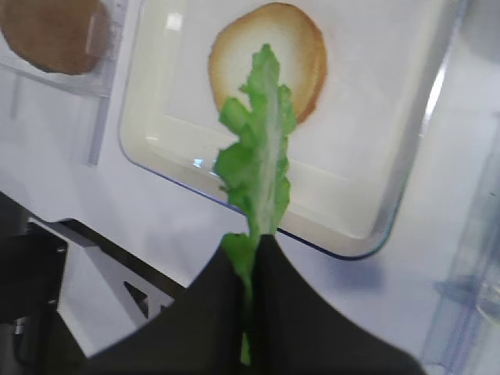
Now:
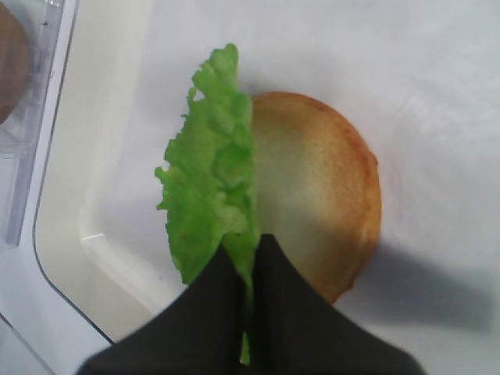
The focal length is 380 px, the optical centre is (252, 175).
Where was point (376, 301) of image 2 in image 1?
[332, 111]
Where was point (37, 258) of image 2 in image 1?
[119, 148]
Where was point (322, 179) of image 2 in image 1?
[295, 40]
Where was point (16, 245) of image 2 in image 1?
[94, 165]
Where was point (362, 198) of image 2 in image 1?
[316, 44]
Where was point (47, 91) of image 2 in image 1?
[119, 50]
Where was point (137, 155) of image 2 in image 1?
[184, 72]
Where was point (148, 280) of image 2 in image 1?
[194, 153]
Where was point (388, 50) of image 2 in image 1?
out of view
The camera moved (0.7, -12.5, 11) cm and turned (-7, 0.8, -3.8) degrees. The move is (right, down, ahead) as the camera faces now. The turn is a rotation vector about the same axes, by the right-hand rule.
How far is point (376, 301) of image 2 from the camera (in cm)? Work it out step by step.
In image 1: (332, 111)
Lens distortion: small
With the camera's turn undone = (332, 111) rotated by (7, -0.8, 3.8) degrees = (334, 68)
Parallax in y = 68 - 301 = -233 px
Pixels from centre = 68 - 175 = -107 px
Depth = (focal length × move down - pixels from centre × move ahead) / parallax = (380 × (-12.5) - (-107) × 11) / (-233) = (-4750 - (-1177)) / (-233) = -3573 / (-233) = 15.3 cm
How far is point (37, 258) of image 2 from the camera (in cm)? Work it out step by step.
In image 1: (119, 148)
Lens distortion: small
With the camera's turn undone = (119, 148) rotated by (7, -0.8, 3.8) degrees = (114, 91)
Parallax in y = 91 - 258 = -167 px
Pixels from centre = 91 - 175 = -84 px
Depth = (focal length × move down - pixels from centre × move ahead) / parallax = (380 × (-12.5) - (-84) × 11) / (-167) = (-4750 - (-924)) / (-167) = -3826 / (-167) = 22.9 cm
